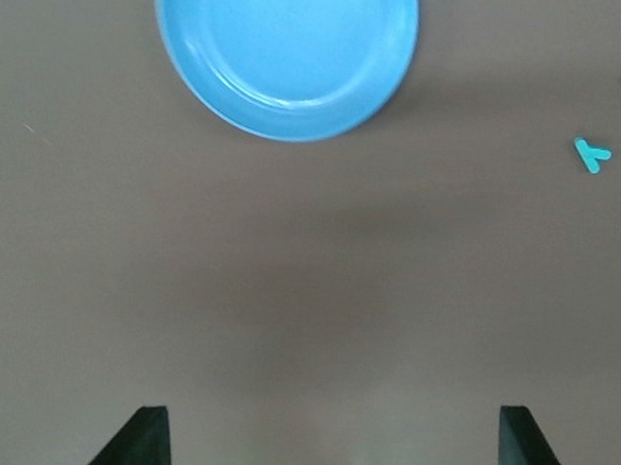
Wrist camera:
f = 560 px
The spot at 506,28 is how far from the camera? Roughly is fine.
Answer:
42 cm
Please verify whether the lens is less than 30 cm from the spot at 357,236. Yes or no?
Answer:
no
please estimate depth for the spot at 197,384
Roughly is fine.
Answer:
61 cm
Estimate the real-world distance between the spot at 103,293 and the spot at 201,201. Roughly is fine.
Answer:
15 cm
Compute the depth of the spot at 103,293 in camera coordinates. Roughly is fine.
Answer:
58 cm
